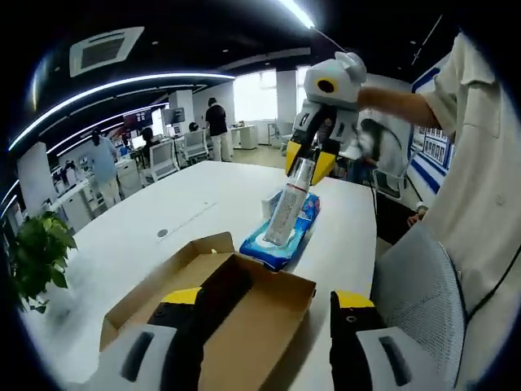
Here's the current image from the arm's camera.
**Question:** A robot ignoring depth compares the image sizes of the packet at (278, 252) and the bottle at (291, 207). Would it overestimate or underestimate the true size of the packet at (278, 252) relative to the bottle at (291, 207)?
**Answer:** underestimate

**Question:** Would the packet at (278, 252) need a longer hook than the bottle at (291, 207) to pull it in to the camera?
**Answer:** yes

